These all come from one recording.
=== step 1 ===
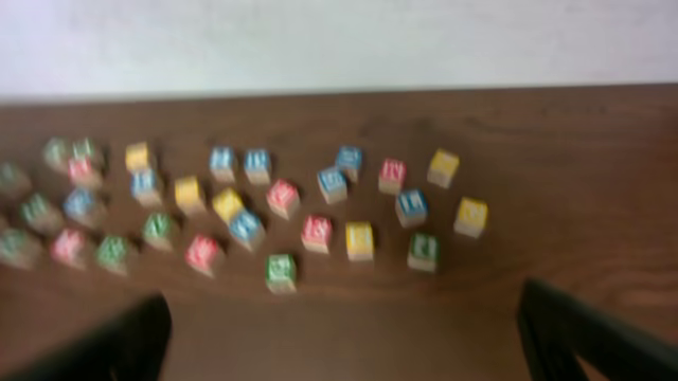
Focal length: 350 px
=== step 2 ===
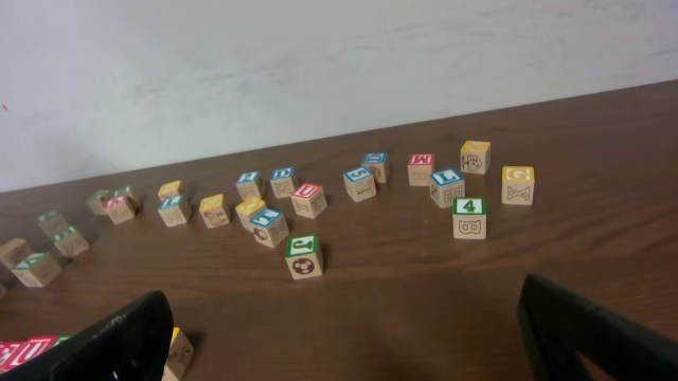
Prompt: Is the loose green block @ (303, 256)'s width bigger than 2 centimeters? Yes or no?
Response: yes

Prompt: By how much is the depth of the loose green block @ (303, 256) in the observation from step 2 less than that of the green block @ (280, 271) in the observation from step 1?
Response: 6.3 centimeters

